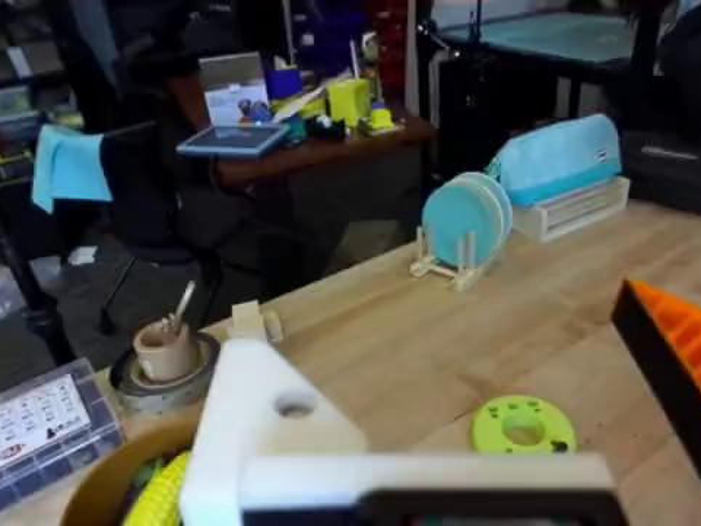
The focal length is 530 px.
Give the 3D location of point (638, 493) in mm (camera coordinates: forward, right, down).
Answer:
(427, 237, 189)

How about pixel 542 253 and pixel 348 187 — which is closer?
pixel 542 253

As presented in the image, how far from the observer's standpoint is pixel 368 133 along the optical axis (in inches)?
67.06

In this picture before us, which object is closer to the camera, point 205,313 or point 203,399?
point 203,399

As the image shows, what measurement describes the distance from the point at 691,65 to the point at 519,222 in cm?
109.0

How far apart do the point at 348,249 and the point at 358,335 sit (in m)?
1.69

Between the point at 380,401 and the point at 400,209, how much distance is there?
98.88 inches

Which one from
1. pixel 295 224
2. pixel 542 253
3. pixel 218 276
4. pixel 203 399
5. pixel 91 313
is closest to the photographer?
pixel 203 399

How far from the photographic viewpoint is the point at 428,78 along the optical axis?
283.9 cm

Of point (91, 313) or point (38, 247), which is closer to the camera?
point (91, 313)

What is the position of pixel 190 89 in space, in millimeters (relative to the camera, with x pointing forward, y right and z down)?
(2477, -732, -794)

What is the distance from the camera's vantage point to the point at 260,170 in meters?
1.57

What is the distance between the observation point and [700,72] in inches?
57.88

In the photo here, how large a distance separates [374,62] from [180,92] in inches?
41.06

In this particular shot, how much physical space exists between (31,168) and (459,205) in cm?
269.9

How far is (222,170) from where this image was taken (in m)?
1.57

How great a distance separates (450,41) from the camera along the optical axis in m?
2.39

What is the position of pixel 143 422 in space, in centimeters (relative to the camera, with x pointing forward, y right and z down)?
(57.0, -21.8, 16.9)

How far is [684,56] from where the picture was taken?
149.0 cm

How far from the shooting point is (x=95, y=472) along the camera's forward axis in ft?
1.28

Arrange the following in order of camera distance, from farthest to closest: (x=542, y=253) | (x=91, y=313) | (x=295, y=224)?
(x=91, y=313) → (x=295, y=224) → (x=542, y=253)

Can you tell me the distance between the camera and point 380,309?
694 mm

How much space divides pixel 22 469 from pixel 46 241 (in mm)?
2731
